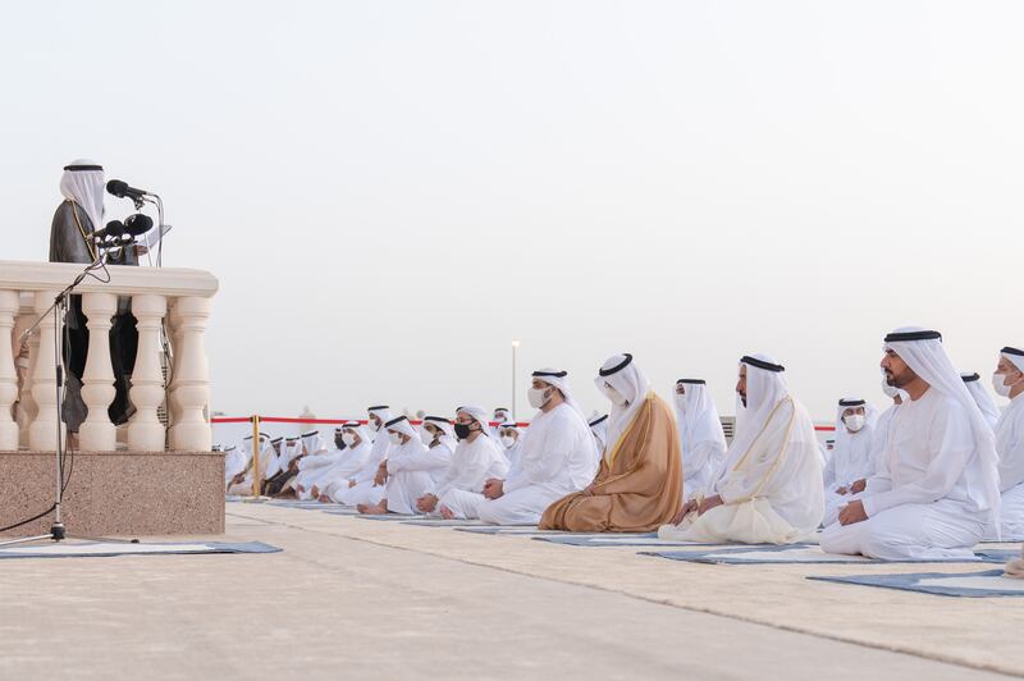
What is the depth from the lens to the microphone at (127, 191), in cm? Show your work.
Edges: (112, 179), (152, 195)
Physical span across the line of sight ≈ 24.1 cm
Apparent span = √((152 - 112)² + (195 - 179)²) = 43 px
Focal length ≈ 1470 px
Distance from the camera = focal length · physical span / apparent span = 1470 · 24.1 / 43 = 823.9 cm
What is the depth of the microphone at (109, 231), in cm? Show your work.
Edges: (94, 232), (128, 232)
Physical span across the line of sight ≈ 16.7 cm
Apparent span = 128 - 94 = 34 px
Distance from the camera = focal length · physical span / apparent span = 1470 · 16.7 / 34 = 722.0 cm
